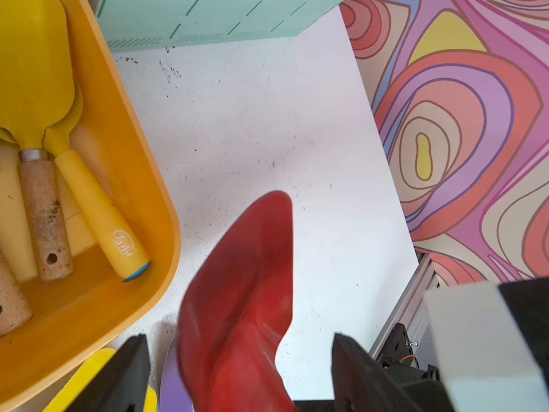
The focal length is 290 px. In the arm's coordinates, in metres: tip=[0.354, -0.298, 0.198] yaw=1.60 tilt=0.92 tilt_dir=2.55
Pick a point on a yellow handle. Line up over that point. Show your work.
Yellow handle: pixel (93, 204)
Going straight down, the gripper lands at: (120, 306)
Offset right in the image ≈ -0.021 m
Offset up in the image ≈ 0.067 m
Image right, in the arm's axes = (cos(yaw), sin(yaw)) = (cos(1.60), sin(1.60)) = (-0.029, 1.000)
Image up, in the arm's axes = (-sin(yaw), cos(yaw)) = (-1.000, -0.029)
Move = offset right * image right + offset up * image up = -0.021 * (-0.029, 1.000) + 0.067 * (-1.000, -0.029) = (-0.066, -0.023) m
Target = tip + move = (0.354, -0.298) + (-0.066, -0.023) = (0.288, -0.321) m
Distance to move = sqrt((-0.066)^2 + (-0.023)^2) = 0.070 m
Already lined up (within 0.02 m)? 0.070 >= 0.02, so no
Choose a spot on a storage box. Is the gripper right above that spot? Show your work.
Storage box: pixel (137, 306)
Going straight down, the gripper lands at: (120, 306)
Offset right in the image ≈ 0.009 m
Offset up in the image ≈ 0.001 m
Image right, in the arm's axes = (cos(yaw), sin(yaw)) = (cos(1.60), sin(1.60)) = (-0.029, 1.000)
Image up, in the arm's axes = (-sin(yaw), cos(yaw)) = (-1.000, -0.029)
Move = offset right * image right + offset up * image up = 0.009 * (-0.029, 1.000) + 0.001 * (-1.000, -0.029) = (-0.001, 0.009) m
Target = tip + move = (0.354, -0.298) + (-0.001, 0.009) = (0.353, -0.289) m
Distance to move = sqrt((-0.001)^2 + 0.009^2) = 0.009 m
Lined up (within 0.02 m)? 0.009 < 0.02, so yes
